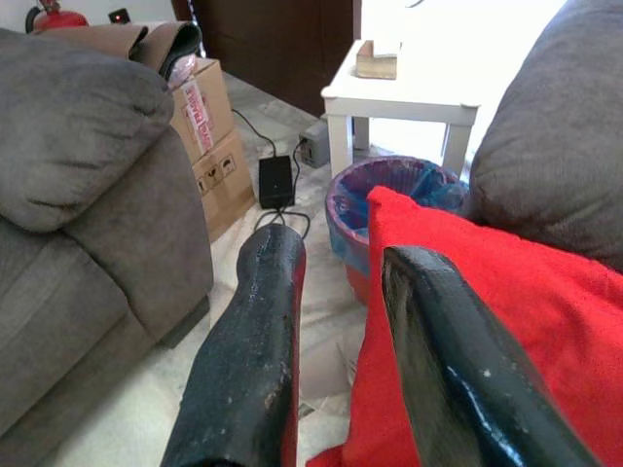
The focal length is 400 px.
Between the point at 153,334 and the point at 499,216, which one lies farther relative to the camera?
the point at 153,334

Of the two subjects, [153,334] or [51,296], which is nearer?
[51,296]

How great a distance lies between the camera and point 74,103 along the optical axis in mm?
484

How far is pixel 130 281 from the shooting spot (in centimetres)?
64.4

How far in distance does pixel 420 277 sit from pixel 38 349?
61.1cm

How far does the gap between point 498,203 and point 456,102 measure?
52.2 cm

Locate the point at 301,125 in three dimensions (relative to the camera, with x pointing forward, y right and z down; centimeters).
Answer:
(140.3, -5.2, -38.9)

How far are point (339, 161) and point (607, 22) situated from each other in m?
0.58

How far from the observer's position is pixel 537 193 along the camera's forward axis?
34.0 cm

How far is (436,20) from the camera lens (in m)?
1.03

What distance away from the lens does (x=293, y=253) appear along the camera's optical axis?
0.09m

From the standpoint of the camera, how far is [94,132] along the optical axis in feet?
1.59

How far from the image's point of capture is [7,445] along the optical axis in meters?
0.58

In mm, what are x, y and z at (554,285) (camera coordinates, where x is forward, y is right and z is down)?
(311, 189, 41)

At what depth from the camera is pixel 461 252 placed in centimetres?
34.7

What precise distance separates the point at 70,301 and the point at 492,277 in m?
0.53

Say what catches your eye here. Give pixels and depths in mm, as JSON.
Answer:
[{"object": "cardboard box", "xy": [212, 137], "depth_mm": 922}]

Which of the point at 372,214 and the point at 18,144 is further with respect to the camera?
the point at 18,144
